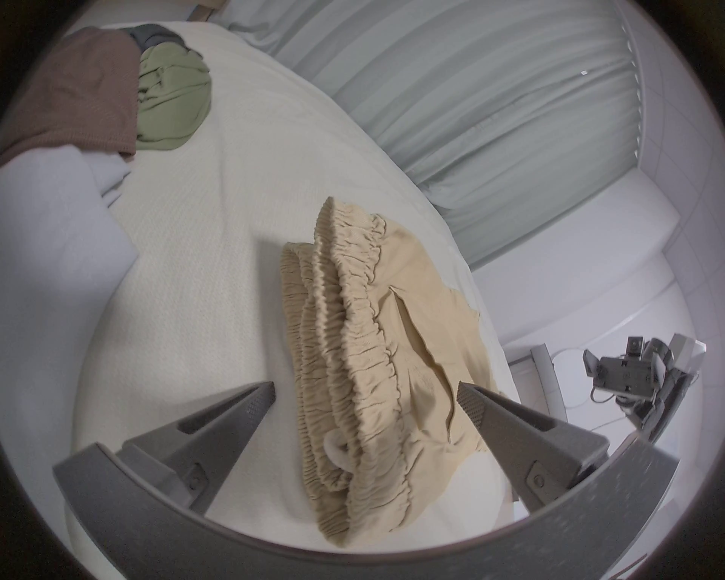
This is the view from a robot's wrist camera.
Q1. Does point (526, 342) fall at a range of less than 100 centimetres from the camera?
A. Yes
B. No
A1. B

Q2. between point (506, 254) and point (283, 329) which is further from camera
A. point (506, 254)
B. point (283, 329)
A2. A

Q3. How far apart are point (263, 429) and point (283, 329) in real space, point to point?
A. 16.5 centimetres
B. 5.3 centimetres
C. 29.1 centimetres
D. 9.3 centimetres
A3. B

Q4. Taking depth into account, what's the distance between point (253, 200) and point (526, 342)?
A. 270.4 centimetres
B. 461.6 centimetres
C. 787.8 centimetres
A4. A

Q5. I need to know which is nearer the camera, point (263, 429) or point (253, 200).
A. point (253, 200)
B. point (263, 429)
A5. B

